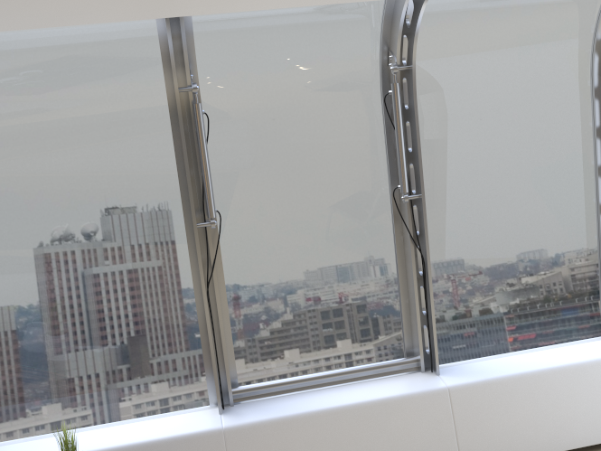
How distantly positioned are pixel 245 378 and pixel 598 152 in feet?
10.2

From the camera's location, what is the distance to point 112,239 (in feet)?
18.0

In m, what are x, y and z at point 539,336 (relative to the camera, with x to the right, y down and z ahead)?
(1.84, 0.86, 6.08)

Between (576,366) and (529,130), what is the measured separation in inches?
68.4

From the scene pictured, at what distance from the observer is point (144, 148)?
17.8ft

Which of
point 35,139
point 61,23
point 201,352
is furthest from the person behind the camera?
point 201,352

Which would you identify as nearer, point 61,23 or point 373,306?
point 61,23

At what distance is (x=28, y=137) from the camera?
17.4 ft

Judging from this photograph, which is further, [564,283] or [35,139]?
[564,283]

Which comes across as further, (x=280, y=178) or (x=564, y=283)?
(x=564, y=283)

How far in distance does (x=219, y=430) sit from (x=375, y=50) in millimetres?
2741

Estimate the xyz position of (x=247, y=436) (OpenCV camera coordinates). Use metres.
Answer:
(-0.34, 1.37, 5.25)

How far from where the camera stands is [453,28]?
5.46 metres

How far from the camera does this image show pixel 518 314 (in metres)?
6.02

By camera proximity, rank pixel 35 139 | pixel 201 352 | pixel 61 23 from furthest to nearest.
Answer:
pixel 201 352 → pixel 35 139 → pixel 61 23

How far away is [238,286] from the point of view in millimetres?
5659

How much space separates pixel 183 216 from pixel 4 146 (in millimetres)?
1207

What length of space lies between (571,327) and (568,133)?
1507 mm

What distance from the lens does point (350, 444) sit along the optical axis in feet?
17.5

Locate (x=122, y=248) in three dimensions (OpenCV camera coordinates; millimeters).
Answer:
(-1196, 158, 5498)

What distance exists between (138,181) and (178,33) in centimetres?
103

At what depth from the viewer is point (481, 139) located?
18.9 feet

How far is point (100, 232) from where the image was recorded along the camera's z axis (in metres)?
5.46
